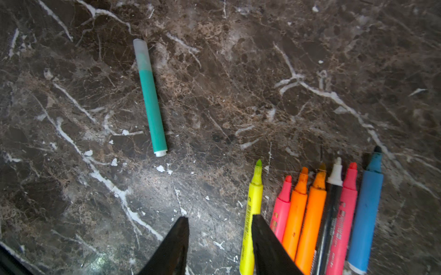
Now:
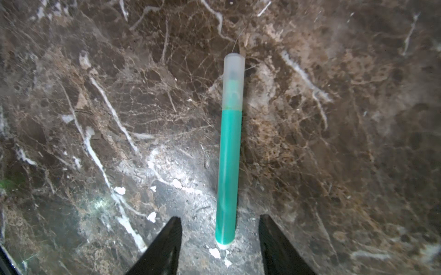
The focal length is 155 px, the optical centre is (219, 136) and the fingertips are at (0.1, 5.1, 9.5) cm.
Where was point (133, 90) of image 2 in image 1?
[84, 82]
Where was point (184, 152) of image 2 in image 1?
[126, 109]
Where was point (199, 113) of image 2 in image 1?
[129, 82]
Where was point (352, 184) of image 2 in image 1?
[223, 92]
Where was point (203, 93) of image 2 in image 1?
[128, 69]
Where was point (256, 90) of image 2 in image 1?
[158, 58]
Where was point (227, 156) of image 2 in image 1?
[147, 97]
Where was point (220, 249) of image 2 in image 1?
[163, 164]
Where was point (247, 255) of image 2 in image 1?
[180, 160]
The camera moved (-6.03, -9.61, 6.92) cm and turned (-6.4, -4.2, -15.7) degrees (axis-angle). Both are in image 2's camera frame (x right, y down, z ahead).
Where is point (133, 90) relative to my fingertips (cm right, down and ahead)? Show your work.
In image 1: (84, 82)
Lens distortion: small
Without the rotation = (84, 82) rotated by (6.4, 4.2, 15.7) degrees = (117, 32)
Parallax in y = 32 - 90 = -58 px
Pixels from centre = 32 - 136 = -104 px
Depth = (focal length * move down - pixels from centre * move ahead) / parallax = (155 * (-9.61) - (-104) * 6.92) / (-58) = (-1489.55 - (-719.68)) / (-58) = -769.87 / (-58) = 13.3 cm
Right of the camera: about -7.4 cm
Down from the camera: about -3.7 cm
From the fingertips = (right, down, depth) - fingertips = (-7.4, -3.7, 13.3) - (0.1, 5.1, 9.5) = (-7.5, -8.8, 3.8) cm
Is that point where the fingertips would close? no
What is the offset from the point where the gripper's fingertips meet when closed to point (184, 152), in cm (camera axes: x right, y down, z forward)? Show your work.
In image 1: (126, 109)
Lens distortion: small
Without the rotation = (126, 109) rotated by (6.4, 4.2, 15.7) degrees = (151, 69)
Parallax in y = 69 - 152 = -83 px
Pixels from centre = 69 - 136 = -67 px
Depth = (focal length * move down - pixels from centre * move ahead) / parallax = (155 * (-9.61) - (-67) * 6.92) / (-83) = (-1489.55 - (-463.64)) / (-83) = -1025.91 / (-83) = 12.4 cm
Right of the camera: about -2.8 cm
Down from the camera: about 1.1 cm
From the fingertips = (right, down, depth) - fingertips = (-2.8, 1.1, 12.4) - (0.1, 5.1, 9.5) = (-2.9, -4.0, 2.9) cm
Is that point where the fingertips would close? no
